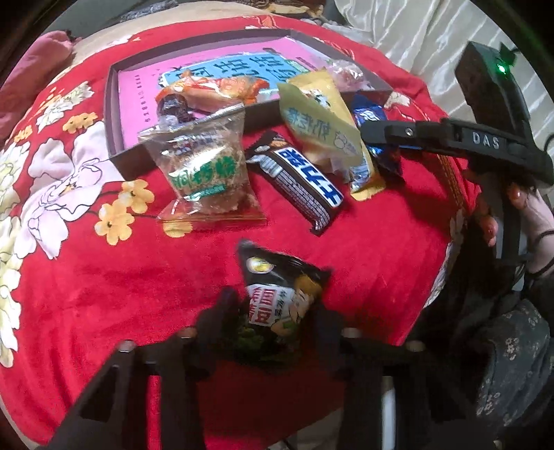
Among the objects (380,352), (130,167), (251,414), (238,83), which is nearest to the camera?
(380,352)

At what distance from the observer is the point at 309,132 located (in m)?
0.129

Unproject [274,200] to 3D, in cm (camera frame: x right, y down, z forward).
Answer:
(0.1, -2.4, 13.9)

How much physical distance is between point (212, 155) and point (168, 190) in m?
0.040

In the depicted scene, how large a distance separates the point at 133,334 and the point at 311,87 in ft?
0.668

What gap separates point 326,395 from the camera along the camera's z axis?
0.322ft

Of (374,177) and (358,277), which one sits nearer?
(358,277)

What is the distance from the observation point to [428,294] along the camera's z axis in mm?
144

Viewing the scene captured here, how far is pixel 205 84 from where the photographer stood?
5.29 inches

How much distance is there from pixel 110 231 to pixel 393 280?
0.619 ft

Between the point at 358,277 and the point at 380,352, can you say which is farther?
the point at 358,277

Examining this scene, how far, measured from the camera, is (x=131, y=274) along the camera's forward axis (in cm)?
10.0

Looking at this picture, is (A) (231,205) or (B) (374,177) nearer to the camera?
(A) (231,205)

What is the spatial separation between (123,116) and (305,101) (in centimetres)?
17.3

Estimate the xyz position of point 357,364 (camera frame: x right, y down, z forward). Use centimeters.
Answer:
(2.9, 4.4, 6.0)

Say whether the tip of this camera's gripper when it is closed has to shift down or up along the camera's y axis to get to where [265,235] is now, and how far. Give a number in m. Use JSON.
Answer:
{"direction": "up", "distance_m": 0.036}

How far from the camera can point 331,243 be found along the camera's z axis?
13.8cm

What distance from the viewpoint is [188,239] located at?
0.118m

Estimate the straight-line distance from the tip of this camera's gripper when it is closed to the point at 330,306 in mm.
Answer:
37

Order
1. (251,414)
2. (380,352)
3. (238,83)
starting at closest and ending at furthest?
(380,352)
(251,414)
(238,83)

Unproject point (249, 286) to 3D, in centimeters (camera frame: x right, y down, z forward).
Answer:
(-1.2, 2.5, 10.5)

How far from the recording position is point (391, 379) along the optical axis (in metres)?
0.060

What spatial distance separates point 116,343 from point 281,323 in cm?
9.5

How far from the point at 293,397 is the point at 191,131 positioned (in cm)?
15.9

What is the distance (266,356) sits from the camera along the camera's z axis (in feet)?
0.315

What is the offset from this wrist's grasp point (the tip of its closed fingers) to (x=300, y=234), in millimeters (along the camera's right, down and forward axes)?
(18, -37, 6)

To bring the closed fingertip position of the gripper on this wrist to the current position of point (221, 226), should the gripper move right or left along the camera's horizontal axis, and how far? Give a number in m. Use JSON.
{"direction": "left", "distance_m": 0.031}
